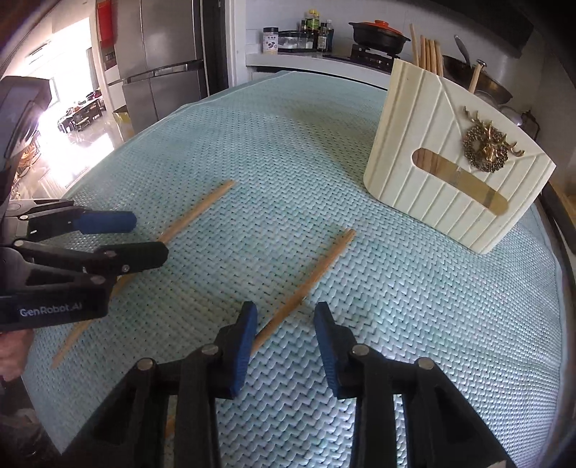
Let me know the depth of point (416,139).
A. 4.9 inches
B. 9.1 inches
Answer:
A. 4.9 inches
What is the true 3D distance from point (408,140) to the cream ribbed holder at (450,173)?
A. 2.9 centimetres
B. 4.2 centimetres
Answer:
B. 4.2 centimetres
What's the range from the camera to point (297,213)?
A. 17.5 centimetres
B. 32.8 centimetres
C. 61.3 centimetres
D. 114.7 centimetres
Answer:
A. 17.5 centimetres
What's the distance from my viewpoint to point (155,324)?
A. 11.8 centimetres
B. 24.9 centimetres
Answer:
A. 11.8 centimetres
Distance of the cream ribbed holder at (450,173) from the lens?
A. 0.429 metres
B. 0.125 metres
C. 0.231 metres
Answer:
B. 0.125 metres
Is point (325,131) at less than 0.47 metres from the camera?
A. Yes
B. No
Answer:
A. Yes
